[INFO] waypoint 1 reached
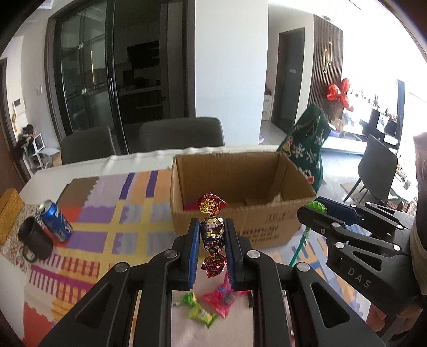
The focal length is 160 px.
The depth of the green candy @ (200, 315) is 8 in.
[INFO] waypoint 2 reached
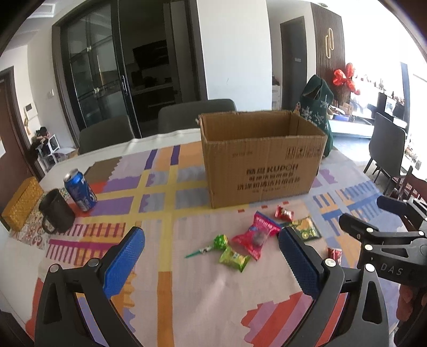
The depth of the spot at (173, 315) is 7 in.
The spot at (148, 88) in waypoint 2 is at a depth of 107 in.
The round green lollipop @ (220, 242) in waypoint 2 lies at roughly 10 in from the camera.
